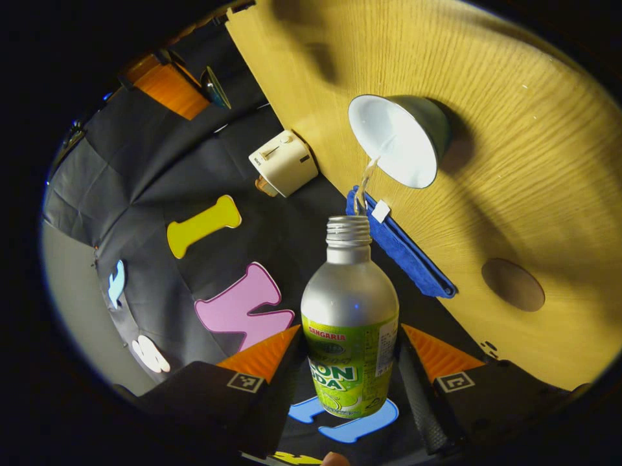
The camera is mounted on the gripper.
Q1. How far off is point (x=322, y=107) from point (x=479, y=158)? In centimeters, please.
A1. Estimated: 25.3 cm.

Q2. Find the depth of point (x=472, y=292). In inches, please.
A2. It's about 9.4 in away.

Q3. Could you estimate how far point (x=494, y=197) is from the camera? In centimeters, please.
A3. 9.8 cm or so.

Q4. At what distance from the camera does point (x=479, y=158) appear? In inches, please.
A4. 3.5 in from the camera.

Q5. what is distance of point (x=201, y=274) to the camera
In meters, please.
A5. Its depth is about 0.658 m.

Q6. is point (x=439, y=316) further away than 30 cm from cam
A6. yes

